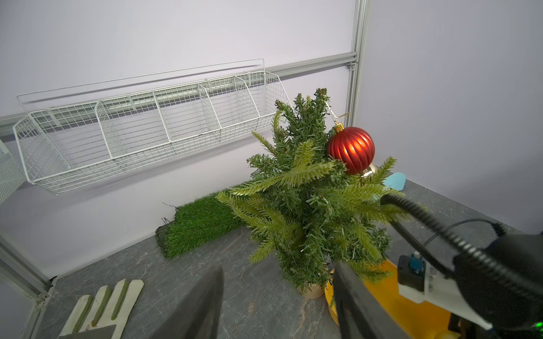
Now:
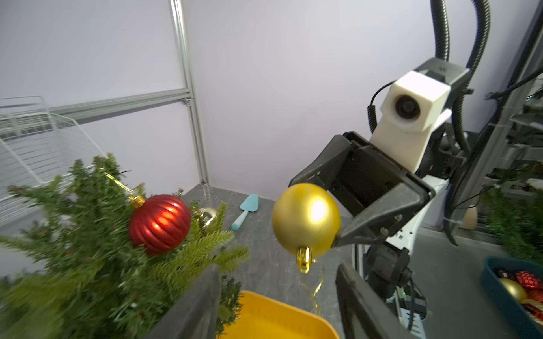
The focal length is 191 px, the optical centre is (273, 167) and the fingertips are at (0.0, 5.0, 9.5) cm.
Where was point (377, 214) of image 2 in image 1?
out of view
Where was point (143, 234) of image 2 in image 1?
[341, 151]
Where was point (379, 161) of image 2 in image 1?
out of view
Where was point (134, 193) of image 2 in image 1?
[338, 121]
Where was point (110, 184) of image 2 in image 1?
[325, 110]
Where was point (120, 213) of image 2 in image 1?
[320, 136]
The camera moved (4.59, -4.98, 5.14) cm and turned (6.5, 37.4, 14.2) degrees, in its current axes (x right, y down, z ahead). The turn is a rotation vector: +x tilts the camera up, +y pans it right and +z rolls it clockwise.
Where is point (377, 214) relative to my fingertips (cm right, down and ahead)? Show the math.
Same point in image 1: out of view, so can't triangulate
Depth by eye ≈ 14.1 cm
Right of the camera ≈ 7.7 cm
Down from the camera ≈ 3.3 cm
From the fingertips = (right, down, depth) - fingertips = (7.7, 3.3, 14.1) - (0.0, 5.0, 9.5) = (7.7, -1.7, 4.6) cm
Would closing now pinch that exact spot? no
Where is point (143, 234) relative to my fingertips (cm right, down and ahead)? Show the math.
Same point in image 1: (341, 151)
Lens distortion: small
With the camera's turn undone = (341, 151) rotated by (-6.5, -37.4, -14.2) degrees = (210, 173)
Shift in x = 210 - 143 = 67 px
Pixels from centre = 210 - 273 = -63 px
Depth = (focal length × move right - pixels from centre × move ahead) / shift = (191 × 4.59 - (-63) × 5.14) / 67 = (876.69 - (-323.82)) / 67 = 1200.51 / 67 = 17.9 cm
Right of the camera ≈ -12.3 cm
Down from the camera ≈ 5.9 cm
From the fingertips = (right, down, depth) - fingertips = (-12.3, 5.9, 17.9) - (0.0, 5.0, 9.5) = (-12.3, 0.9, 8.4) cm
Would closing now pinch that exact spot? no
